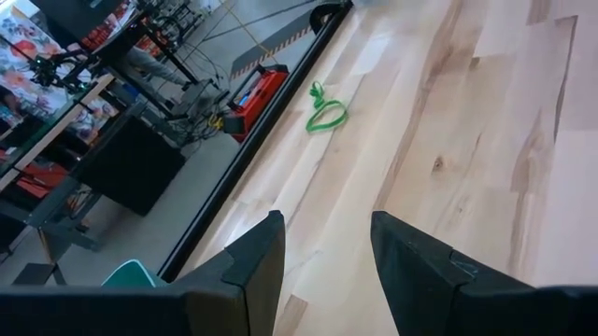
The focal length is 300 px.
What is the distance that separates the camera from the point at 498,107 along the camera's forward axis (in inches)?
11.38

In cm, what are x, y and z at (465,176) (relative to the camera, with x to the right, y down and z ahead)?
(14.5, 0.5, 26.6)

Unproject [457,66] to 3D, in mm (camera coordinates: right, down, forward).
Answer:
(182, -122, 351)

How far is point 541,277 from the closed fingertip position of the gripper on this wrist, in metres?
0.177

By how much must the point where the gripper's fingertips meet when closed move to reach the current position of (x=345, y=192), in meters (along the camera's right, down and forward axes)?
(0.037, 0.005, 0.219)

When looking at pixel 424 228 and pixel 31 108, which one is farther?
pixel 31 108

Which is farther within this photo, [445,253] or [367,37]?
[367,37]

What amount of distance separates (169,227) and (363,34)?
200.0cm

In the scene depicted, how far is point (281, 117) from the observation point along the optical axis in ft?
1.640

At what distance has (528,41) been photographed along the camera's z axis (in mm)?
317

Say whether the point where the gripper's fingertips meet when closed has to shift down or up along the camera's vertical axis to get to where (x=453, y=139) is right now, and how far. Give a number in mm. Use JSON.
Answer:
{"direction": "up", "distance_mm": 50}

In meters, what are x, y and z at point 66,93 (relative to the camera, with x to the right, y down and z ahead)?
(-2.100, -0.690, 2.678)

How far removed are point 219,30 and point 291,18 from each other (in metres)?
1.575

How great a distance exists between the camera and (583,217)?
202mm

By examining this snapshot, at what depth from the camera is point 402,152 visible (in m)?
0.320

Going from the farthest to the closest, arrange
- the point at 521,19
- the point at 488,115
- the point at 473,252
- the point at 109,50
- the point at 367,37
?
the point at 109,50 → the point at 367,37 → the point at 521,19 → the point at 488,115 → the point at 473,252

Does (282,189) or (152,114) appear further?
(152,114)

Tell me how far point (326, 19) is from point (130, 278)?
0.562 meters

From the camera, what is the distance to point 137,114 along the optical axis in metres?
2.456

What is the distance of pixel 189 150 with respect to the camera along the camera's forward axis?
2.718m

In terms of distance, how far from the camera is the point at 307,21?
3.012m

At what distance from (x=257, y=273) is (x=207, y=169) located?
2359 millimetres

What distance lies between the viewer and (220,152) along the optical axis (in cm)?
235.5

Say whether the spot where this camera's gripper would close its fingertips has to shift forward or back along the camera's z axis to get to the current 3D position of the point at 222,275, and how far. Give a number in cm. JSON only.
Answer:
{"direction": "back", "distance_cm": 4.8}

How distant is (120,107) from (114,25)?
706 millimetres

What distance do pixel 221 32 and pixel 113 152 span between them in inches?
110.84

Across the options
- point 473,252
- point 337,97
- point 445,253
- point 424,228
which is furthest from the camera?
point 337,97
